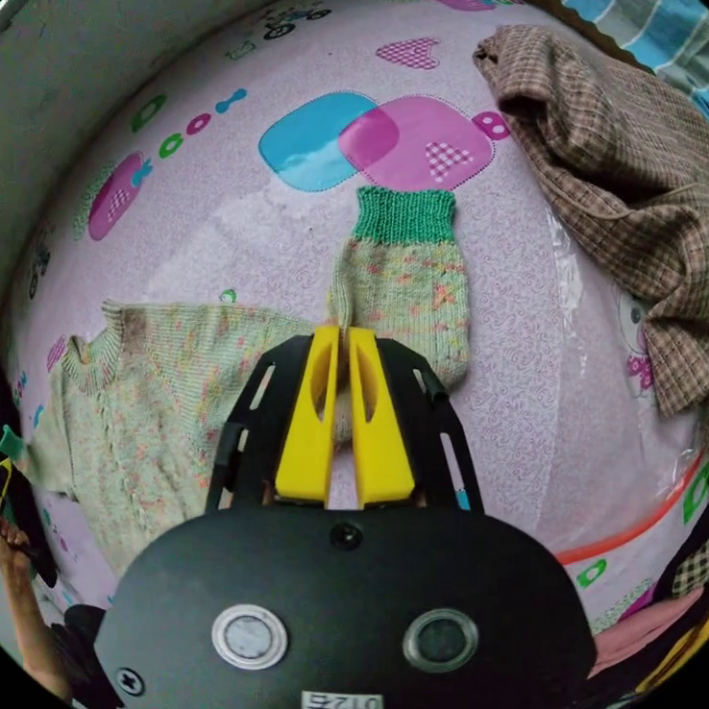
[request] Depth check: is the surface at column 152, row 127 in front of the surface at column 561, row 441 from the camera's point of view?
a. Yes b. No
[reply] b
[request] For the surface at column 370, row 198 and the surface at column 134, row 322, whose distance to the camera is larger?
a. the surface at column 134, row 322 b. the surface at column 370, row 198
[reply] a
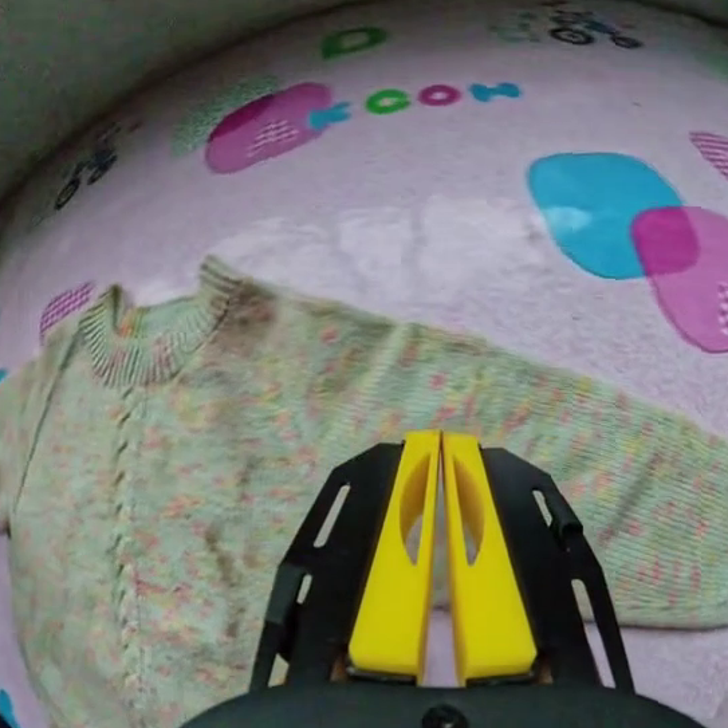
[request] Depth check: is the surface at column 298, row 366 in front of the surface at column 373, row 616 from the camera's point of view?
a. No b. Yes
[reply] a
[request] For the surface at column 390, row 240 and the surface at column 471, row 107, whose distance to the camera is larger?
a. the surface at column 471, row 107 b. the surface at column 390, row 240
[reply] a
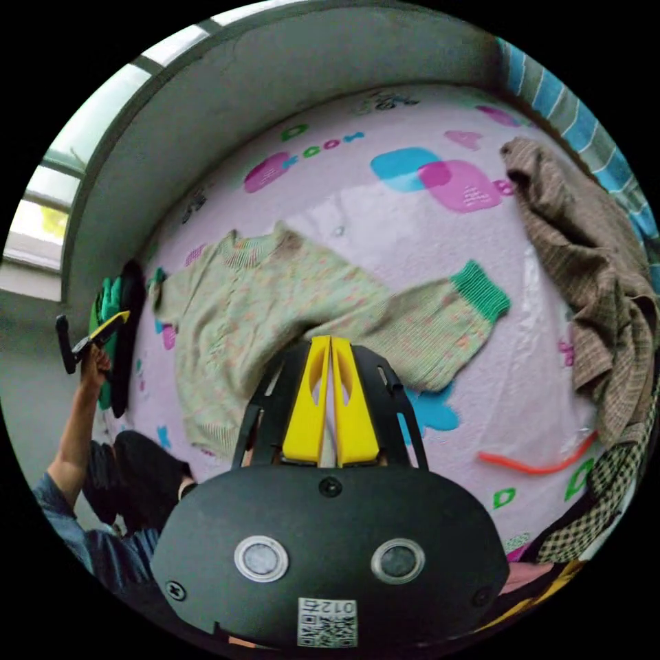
[request] Depth check: is the surface at column 478, row 311 in front of the surface at column 408, row 212 from the camera's point of view?
a. No b. Yes
[reply] b
[request] For the surface at column 226, row 345 and the surface at column 401, row 212, whose distance to the camera is larger?
a. the surface at column 226, row 345 b. the surface at column 401, row 212
[reply] a
